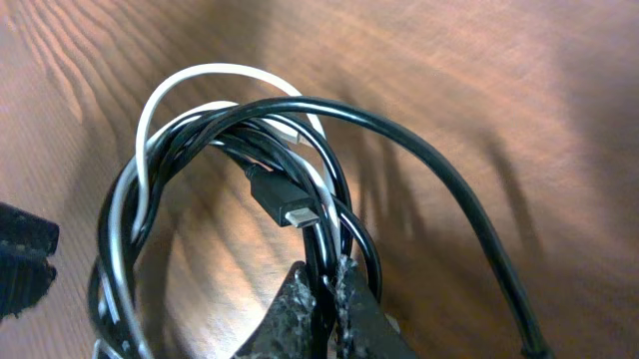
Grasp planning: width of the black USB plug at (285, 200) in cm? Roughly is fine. 1
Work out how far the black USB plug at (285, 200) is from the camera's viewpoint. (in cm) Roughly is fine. 9
